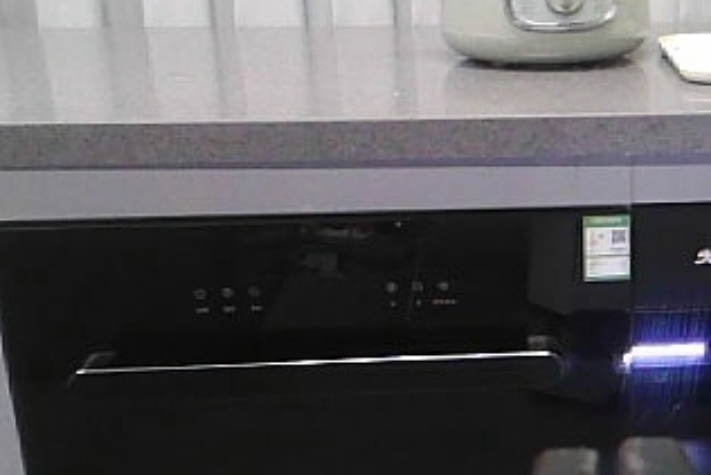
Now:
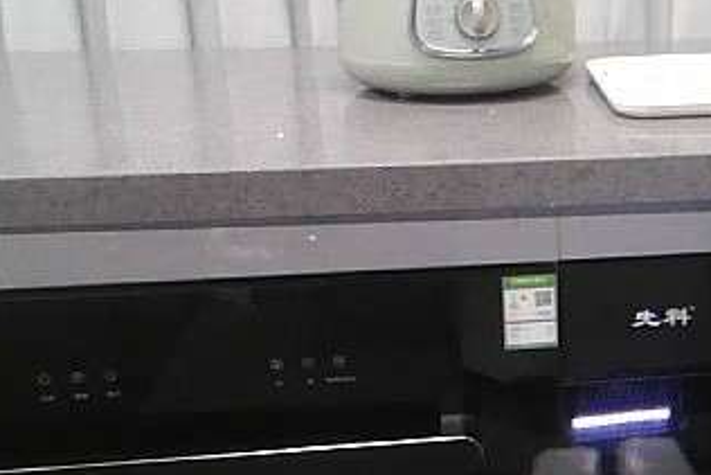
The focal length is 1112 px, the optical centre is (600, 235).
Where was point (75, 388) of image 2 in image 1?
[225, 302]
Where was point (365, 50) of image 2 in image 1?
[465, 24]
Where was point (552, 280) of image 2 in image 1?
[626, 220]
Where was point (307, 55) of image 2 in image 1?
[408, 31]
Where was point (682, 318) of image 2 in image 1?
out of view
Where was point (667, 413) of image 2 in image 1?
out of view
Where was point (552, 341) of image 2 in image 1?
[625, 274]
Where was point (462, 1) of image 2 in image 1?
out of view
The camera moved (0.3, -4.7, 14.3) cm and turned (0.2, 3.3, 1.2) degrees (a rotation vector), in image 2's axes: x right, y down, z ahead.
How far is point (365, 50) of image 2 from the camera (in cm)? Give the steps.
Same point in image 1: (465, 24)
Lens distortion: small
Without the rotation = (465, 24) rotated by (-0.2, -3.3, -1.2) degrees = (395, 30)
Parallax in x = 395 − 365 = 30 px
Pixels from centre = 395 − 600 = -205 px
Depth = (focal length × move right − pixels from centre × move ahead) ÷ parallax = (1112 × 0.3 − (-205) × 14.3) ÷ 30 = (333.6 − (-2931.5)) ÷ 30 = 3265.1 ÷ 30 = 108.8 cm
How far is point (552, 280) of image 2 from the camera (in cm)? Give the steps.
Same point in image 1: (626, 220)
Lens distortion: small
Without the rotation = (626, 220) rotated by (-0.2, -3.3, -1.2) degrees = (562, 224)
Parallax in y = 224 − 280 = -56 px
Pixels from centre = 224 − 235 = -11 px
Depth = (focal length × move down − pixels from centre × move ahead) ÷ parallax = (1112 × (-4.7) − (-11) × 14.3) ÷ (-56) = (-5226.4 − (-157.3)) ÷ (-56) = -5069.1 ÷ (-56) = 90.5 cm
